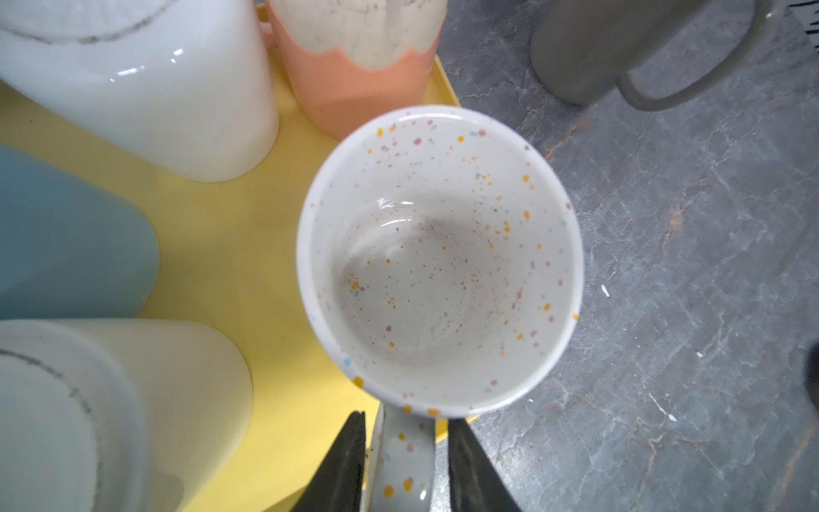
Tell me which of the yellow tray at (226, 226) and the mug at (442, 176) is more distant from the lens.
I think the yellow tray.
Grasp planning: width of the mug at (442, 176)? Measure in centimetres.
I'd estimate 8.2 centimetres.
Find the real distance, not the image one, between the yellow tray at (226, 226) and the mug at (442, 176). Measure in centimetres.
It comes to 13.2 centimetres.
